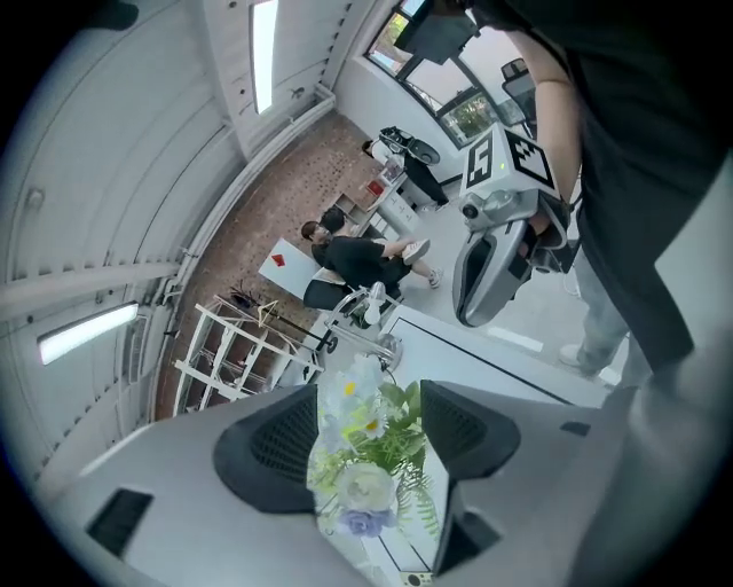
(1) I'm trying to tell which is farther from the camera, point x=258, y=329 or point x=244, y=171.
Solution: point x=258, y=329
(2) camera to point x=482, y=164 distance pls
Give it in metres.
Solution: 0.14
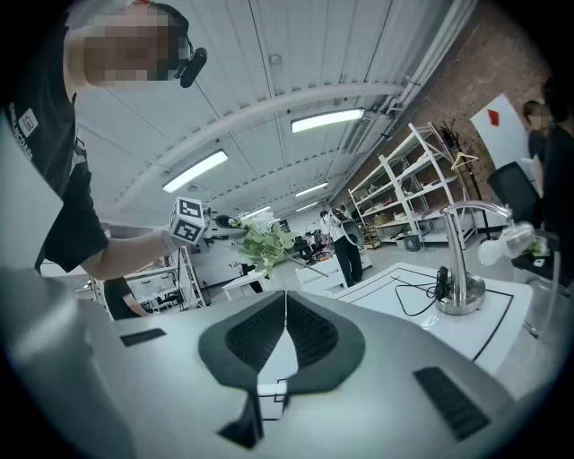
(3) I'm trying to tell which is farther from the camera, point x=314, y=122 or point x=167, y=279.
Solution: point x=167, y=279
(4) camera to point x=365, y=204 distance pls
Give it in metres.
Solution: 4.20
